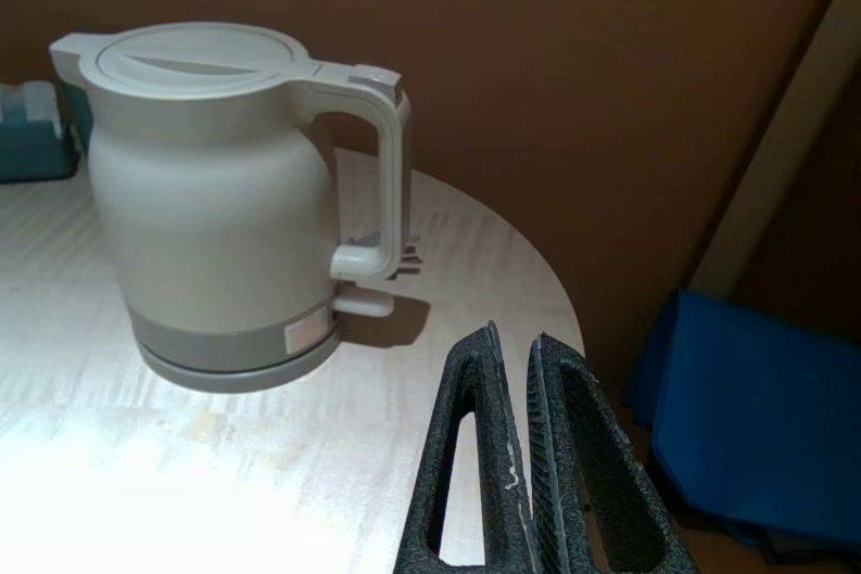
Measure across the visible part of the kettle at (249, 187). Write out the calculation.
Physical span ≈ 16.6 cm
Endpoints: (105, 230), (410, 140)
Span in pixels = √((410 - 105)² + (230 - 140)²) = 318 px
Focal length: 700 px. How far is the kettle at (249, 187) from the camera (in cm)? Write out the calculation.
Distance = focal length × physical span / span in pixels = 700 × 16.6 / 318 = 36.5 cm
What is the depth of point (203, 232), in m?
0.353
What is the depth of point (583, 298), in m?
0.854
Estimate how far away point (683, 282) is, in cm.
82.9
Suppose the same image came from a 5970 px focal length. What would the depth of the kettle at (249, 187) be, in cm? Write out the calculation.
Distance = focal length × physical span / span in pixels = 5970 × 16.6 / 318 = 311.6 cm
